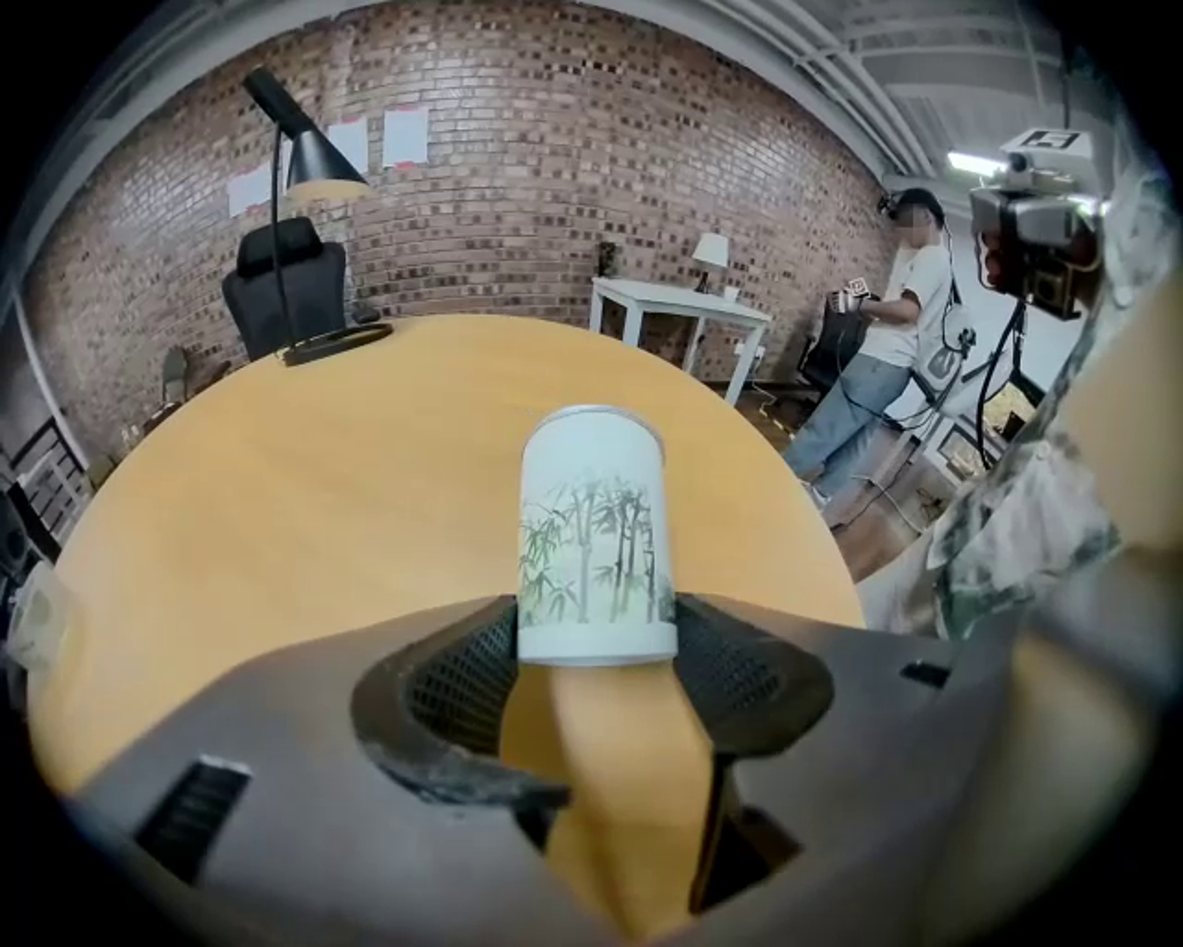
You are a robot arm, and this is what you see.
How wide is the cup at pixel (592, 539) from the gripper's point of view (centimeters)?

4.9

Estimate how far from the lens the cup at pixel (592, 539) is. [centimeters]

8.0

